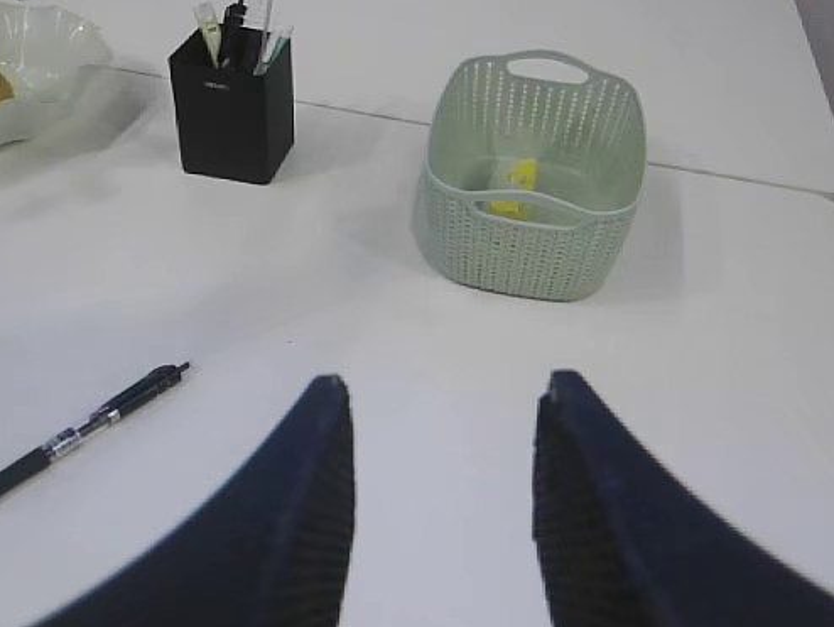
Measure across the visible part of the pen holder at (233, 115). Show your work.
Actual span: about 9.4 cm
Edges: (176, 108), (292, 108)
Span in the image = 292 - 176 = 116 px
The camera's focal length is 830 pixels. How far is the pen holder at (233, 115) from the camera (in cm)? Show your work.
Distance from the camera = focal length * actual span / span in the image = 830 * 9.4 / 116 = 67.3 cm
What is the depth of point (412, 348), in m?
0.552
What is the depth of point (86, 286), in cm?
57.5
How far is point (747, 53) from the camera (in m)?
0.944
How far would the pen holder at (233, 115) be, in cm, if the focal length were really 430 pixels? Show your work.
Distance from the camera = focal length * actual span / span in the image = 430 * 9.4 / 116 = 34.8 cm
